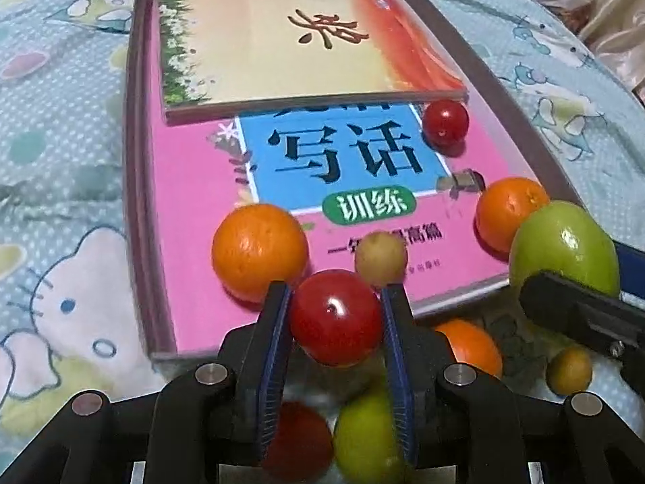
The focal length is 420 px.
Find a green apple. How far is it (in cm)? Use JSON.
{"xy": [560, 239], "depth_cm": 12.9}
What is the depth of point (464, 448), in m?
0.063
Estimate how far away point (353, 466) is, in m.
0.120
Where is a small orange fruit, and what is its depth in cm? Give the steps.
Position in the image: (260, 245)
Endpoints: (216, 274), (299, 224)
Span in pixels = √((299 - 216)² + (274 - 224)²) = 97 px
True span ≈ 3.7 cm
Distance = focal length × true span / span in pixels = 420 × 3.7 / 97 = 16.0 cm
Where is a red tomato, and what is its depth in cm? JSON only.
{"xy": [335, 315], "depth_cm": 10.2}
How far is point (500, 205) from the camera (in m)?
0.196
